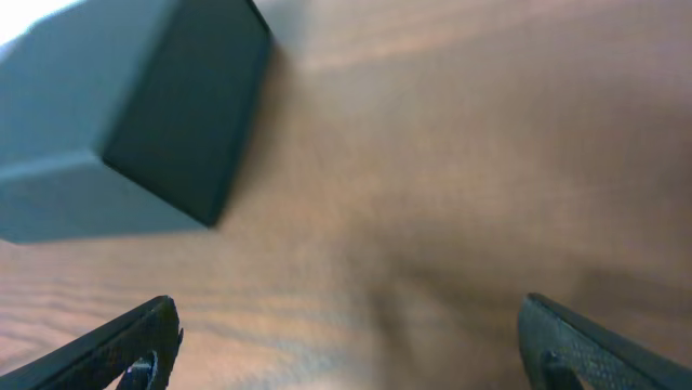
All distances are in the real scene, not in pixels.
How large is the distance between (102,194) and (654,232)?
0.248 metres

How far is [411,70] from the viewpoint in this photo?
22.0 centimetres

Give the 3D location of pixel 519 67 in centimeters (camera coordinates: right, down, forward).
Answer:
(9.7, -6.9, 19.1)

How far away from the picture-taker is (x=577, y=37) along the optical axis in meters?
0.187

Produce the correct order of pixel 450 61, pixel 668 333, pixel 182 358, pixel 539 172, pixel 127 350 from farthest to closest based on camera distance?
1. pixel 450 61
2. pixel 182 358
3. pixel 539 172
4. pixel 668 333
5. pixel 127 350

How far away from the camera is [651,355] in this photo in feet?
0.202

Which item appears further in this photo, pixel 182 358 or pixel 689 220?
pixel 182 358

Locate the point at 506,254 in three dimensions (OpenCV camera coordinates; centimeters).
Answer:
(6.8, 2.5, 14.6)

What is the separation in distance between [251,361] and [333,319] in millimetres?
44

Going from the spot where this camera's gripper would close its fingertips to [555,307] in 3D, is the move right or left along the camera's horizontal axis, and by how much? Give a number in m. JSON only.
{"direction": "right", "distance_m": 0.050}

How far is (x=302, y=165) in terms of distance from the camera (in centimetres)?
21.4

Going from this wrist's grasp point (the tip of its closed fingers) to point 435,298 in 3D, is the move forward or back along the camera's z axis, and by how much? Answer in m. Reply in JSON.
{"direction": "forward", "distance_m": 0.053}

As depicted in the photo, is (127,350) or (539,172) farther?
(539,172)

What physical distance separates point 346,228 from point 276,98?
0.415 feet

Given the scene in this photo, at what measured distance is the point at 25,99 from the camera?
0.687 ft

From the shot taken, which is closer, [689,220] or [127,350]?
[127,350]

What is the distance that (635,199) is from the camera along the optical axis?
0.138 meters

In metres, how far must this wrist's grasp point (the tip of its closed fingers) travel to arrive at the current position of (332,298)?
0.072

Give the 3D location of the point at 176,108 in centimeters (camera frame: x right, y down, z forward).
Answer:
(-9.0, -4.6, 19.0)

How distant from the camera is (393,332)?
0.147 metres

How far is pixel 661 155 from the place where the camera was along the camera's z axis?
14.3cm

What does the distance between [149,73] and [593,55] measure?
226mm

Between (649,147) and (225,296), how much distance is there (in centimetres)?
21.0

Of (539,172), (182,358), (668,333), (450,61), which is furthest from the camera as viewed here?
(450,61)

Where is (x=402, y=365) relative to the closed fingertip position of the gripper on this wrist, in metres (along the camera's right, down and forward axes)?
(0.024, 0.034, 0.045)

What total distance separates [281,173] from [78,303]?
0.521 feet

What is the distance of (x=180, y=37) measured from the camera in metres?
0.197
